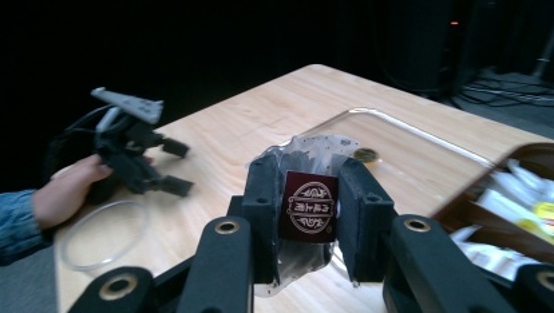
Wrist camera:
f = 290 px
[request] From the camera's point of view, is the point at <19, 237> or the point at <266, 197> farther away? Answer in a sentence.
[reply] My answer is the point at <19, 237>.
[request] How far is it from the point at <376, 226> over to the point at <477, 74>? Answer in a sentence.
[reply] It comes to 217.9cm.
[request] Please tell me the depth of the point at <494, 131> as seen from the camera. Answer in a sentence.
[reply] The camera is 42.1cm from the point at <494, 131>.
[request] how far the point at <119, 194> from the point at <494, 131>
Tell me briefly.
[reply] Somewhere around 55.6cm.
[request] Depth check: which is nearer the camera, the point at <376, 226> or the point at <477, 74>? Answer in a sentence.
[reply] Pretty sure it's the point at <376, 226>.
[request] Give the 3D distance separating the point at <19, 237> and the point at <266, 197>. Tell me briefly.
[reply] Just about 40.2cm.
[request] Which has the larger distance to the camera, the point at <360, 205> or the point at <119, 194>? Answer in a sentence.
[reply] That's the point at <119, 194>.
